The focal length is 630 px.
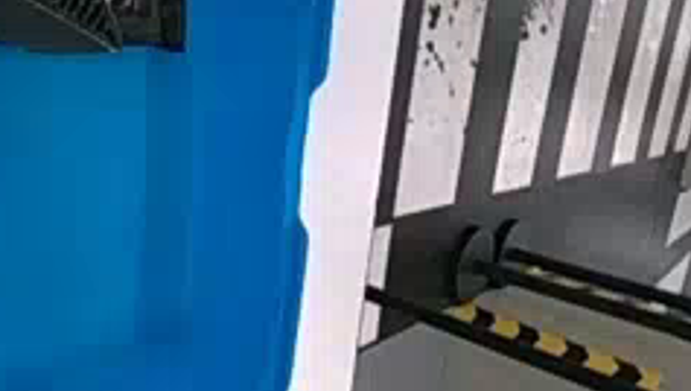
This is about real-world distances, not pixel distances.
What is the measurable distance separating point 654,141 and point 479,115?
116.77 inches

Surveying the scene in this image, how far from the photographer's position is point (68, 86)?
0.31 meters

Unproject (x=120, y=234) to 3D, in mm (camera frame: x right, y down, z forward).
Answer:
(-127, 23, 357)

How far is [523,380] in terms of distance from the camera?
7.975 ft

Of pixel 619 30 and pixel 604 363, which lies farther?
pixel 619 30

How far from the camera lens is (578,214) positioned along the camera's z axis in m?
3.67

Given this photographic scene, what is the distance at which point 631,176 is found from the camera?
4430mm

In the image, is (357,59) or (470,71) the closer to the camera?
(357,59)

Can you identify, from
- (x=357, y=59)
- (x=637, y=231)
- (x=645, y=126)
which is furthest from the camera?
(x=637, y=231)

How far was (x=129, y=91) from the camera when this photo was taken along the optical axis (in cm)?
34.2

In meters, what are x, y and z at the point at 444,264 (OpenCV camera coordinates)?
(0.382, 0.266, 2.430)

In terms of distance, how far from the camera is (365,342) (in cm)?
209.9

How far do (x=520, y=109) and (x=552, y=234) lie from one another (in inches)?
39.37

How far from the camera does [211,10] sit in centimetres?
36.4

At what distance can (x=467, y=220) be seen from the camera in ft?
8.22

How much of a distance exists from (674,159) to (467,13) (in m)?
4.24

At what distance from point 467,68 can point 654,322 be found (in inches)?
42.77

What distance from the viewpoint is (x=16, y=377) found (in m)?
0.32

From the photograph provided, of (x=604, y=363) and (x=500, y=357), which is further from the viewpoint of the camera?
(x=500, y=357)

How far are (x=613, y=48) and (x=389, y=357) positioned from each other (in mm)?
2223

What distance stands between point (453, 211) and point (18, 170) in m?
2.15

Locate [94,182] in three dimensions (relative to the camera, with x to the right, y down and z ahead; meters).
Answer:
(-0.134, -0.007, 0.336)

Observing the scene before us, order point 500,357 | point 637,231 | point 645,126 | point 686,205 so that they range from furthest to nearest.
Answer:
point 686,205, point 637,231, point 645,126, point 500,357
